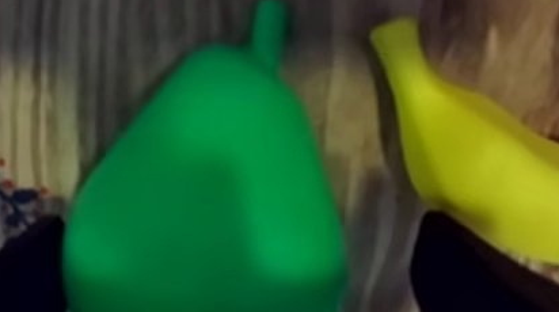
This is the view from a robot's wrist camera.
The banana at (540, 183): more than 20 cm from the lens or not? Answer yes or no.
no
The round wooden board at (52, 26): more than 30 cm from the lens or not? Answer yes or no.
no
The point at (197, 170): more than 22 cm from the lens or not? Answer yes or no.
no
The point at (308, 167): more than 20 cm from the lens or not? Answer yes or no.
no
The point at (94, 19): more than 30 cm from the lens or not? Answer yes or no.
no
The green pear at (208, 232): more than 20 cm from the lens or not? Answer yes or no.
no
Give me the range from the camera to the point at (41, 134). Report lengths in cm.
about 13.4 cm
